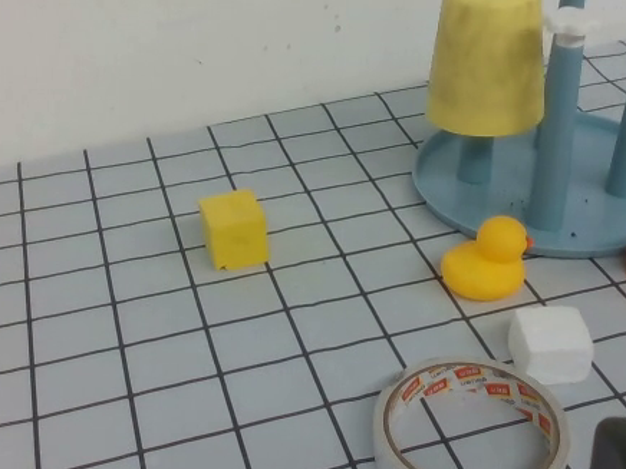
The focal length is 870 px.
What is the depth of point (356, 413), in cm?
44.4
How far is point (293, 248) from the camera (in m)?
0.563
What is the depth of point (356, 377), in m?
0.466
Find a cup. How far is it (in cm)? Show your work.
Position in the image: (487, 50)
Edge pixels: (434, 54), (542, 54)
Apparent size = 542 - 434 = 108 px
Real size ≈ 6.7 cm
Distance from the camera = focal length × real size / apparent size = 870 × 6.7 / 108 = 54.0 cm
